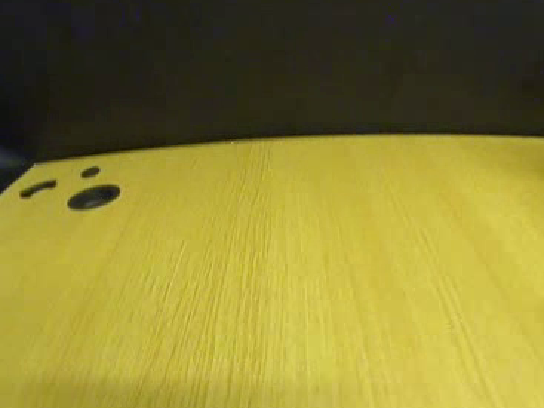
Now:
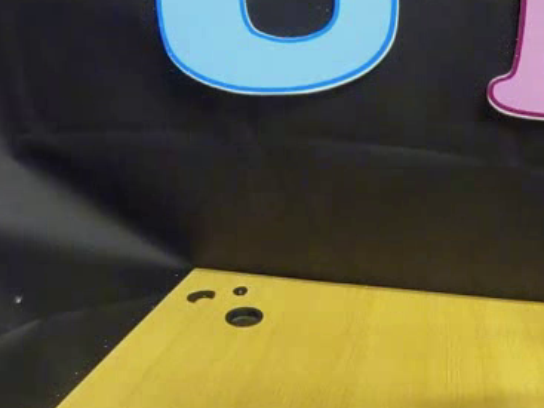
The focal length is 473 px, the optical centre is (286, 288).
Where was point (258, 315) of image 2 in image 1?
[114, 192]
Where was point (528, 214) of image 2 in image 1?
[462, 16]
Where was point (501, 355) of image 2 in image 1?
[470, 195]
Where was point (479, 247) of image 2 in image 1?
[404, 64]
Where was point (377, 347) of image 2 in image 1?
[291, 204]
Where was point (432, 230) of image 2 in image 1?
[336, 46]
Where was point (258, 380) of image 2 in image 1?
[117, 273]
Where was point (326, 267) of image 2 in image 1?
[199, 122]
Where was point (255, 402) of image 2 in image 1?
[116, 306]
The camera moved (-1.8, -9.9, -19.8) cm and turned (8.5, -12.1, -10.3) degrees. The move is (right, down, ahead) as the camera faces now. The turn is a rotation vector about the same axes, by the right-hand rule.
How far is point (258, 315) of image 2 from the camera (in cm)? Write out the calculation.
In image 1: (114, 192)
Lens distortion: too large to triangulate
Depth ≈ 66.6 cm
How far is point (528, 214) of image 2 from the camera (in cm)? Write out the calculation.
In image 1: (462, 16)
Lens distortion: too large to triangulate
Depth ≈ 56.3 cm
